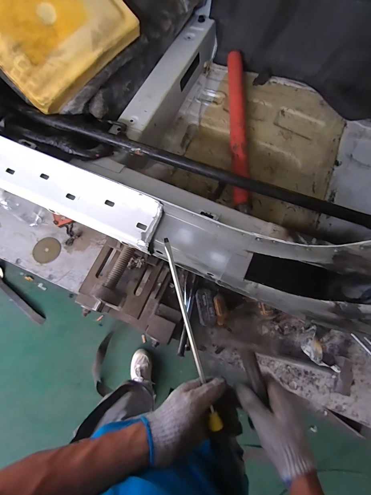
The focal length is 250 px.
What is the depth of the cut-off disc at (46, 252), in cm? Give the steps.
Opposite edges: (32, 250), (61, 250)
Real span: about 10.7 cm
Apparent span = 61 - 32 = 29 px
Distance = focal length * real span / apparent span = 250 * 10.7 / 29 = 92.2 cm
